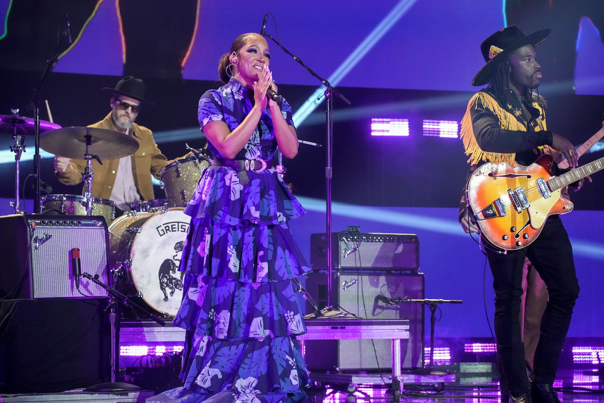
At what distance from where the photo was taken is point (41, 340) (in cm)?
664

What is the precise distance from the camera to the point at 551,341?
22.1 feet

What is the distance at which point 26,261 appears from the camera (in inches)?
270

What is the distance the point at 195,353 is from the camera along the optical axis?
5500mm

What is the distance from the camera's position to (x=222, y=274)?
210 inches

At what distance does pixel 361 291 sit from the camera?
1001 centimetres

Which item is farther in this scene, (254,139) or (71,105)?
(71,105)

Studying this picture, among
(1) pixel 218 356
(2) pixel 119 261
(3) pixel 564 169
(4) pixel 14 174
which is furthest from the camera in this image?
(4) pixel 14 174

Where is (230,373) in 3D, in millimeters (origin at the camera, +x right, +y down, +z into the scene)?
(-297, 713, 5332)

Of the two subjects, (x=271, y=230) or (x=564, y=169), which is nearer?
(x=271, y=230)

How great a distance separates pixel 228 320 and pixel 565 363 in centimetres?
794

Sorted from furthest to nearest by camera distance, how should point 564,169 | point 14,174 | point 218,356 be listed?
point 14,174 > point 564,169 > point 218,356

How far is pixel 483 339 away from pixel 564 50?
10.4 ft

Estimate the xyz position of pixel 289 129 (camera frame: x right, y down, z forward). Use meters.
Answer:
(-0.05, -0.31, 5.61)

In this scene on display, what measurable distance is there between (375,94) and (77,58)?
2.98 meters

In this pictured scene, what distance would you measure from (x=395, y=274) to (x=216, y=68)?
3.25 meters

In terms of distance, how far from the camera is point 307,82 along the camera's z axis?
499 inches

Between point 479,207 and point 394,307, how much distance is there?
140 inches

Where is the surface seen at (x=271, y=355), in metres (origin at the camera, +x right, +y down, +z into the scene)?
(-0.13, 0.64, 5.39)

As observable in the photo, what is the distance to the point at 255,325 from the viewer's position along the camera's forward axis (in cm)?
526

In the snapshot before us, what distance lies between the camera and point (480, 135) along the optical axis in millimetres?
6719

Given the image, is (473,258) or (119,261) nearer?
(119,261)

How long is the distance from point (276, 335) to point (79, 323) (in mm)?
1926
